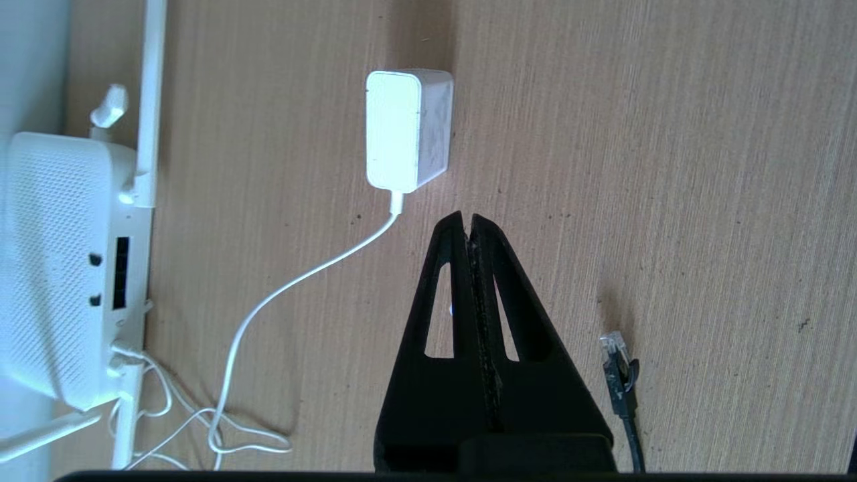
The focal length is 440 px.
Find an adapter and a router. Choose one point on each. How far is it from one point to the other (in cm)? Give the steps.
Adapter: at (407, 131), depth ~ 20.2 cm
Router: at (56, 267), depth ~ 32.5 cm
Gap in the image plane ~ 28.0 cm
Depth gap = 32.5 - 20.2 = 12.3 cm
Total distance = sqrt(gap in the image plane**2 + depth gap**2) = sqrt(28.0**2 + 12.3**2) = 30.6 cm
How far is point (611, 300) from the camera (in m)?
0.223
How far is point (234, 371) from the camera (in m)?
0.318
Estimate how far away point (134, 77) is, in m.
0.333
